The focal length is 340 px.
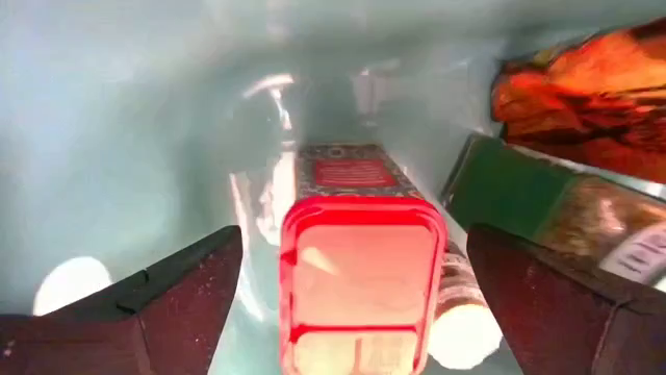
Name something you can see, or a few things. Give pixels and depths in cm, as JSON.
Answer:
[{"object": "red lid", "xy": [358, 276], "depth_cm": 9.5}]

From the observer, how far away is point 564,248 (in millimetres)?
100

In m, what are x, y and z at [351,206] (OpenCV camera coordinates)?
(0.005, 0.006, 0.091)

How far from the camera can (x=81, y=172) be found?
16.5 cm

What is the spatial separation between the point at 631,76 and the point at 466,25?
7.5 centimetres

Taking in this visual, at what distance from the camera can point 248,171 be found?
169 mm

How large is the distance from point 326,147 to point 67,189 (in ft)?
0.429

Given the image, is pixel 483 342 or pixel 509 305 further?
pixel 483 342

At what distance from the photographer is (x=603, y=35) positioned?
10.1 cm

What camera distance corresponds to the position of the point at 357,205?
0.298 ft

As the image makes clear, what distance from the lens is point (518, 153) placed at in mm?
134

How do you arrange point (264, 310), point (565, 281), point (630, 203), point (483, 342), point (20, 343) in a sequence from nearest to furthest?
1. point (20, 343)
2. point (565, 281)
3. point (630, 203)
4. point (483, 342)
5. point (264, 310)

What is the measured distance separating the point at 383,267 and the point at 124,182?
141mm

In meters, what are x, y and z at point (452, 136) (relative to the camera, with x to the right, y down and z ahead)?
(0.060, -0.024, 0.168)

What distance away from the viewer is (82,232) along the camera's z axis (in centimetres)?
17.5

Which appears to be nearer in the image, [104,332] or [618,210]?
[104,332]

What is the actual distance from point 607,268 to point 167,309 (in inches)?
4.17

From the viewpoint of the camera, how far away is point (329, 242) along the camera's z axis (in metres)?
0.091
